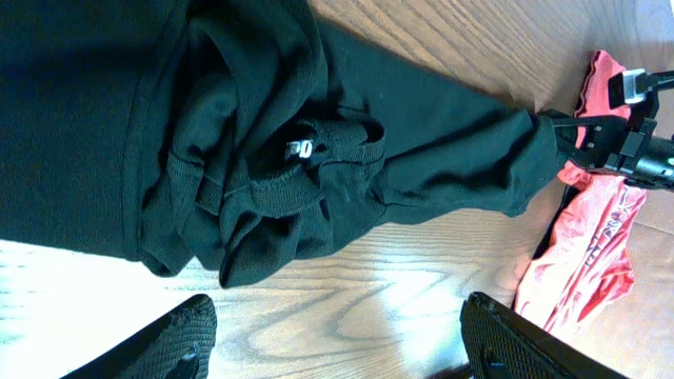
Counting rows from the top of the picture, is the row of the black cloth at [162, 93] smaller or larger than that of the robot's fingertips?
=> smaller
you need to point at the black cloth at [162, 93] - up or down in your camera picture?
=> up
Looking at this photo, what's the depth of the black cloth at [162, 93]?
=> 16.5 centimeters
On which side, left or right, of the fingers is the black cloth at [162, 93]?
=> left
